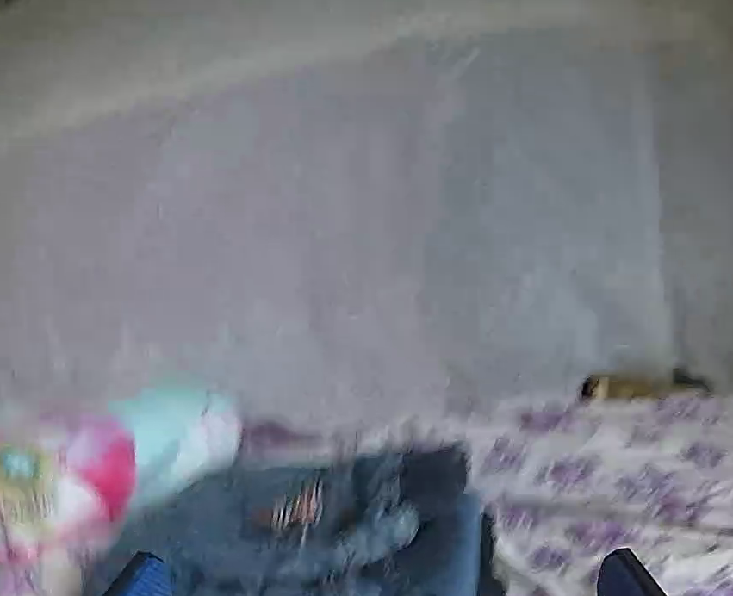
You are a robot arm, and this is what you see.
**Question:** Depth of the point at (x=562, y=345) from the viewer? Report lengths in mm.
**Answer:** 609 mm

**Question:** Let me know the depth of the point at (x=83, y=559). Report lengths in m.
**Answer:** 0.373 m

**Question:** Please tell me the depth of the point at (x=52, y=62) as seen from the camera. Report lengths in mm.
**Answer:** 867 mm

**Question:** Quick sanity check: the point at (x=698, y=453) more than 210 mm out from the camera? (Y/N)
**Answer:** Y

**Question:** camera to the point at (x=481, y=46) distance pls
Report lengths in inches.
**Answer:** 27.8 in

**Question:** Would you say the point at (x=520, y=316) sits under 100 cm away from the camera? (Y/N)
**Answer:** Y

